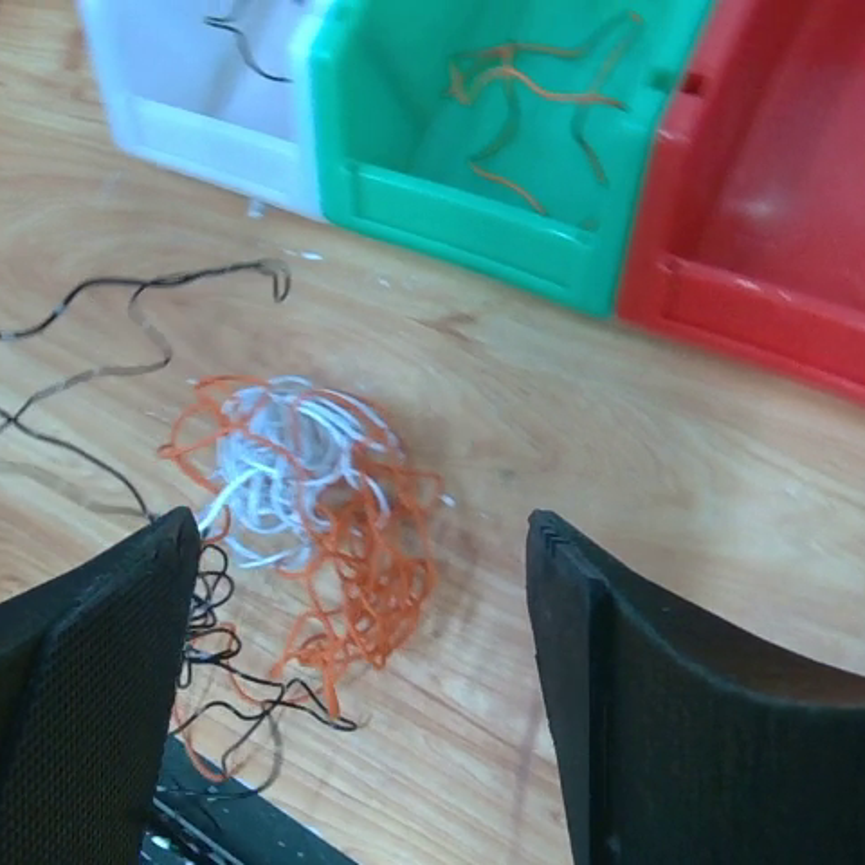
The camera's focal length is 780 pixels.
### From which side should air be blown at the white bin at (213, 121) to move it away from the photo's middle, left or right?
right

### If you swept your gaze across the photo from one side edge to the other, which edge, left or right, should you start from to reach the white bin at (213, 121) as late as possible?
right

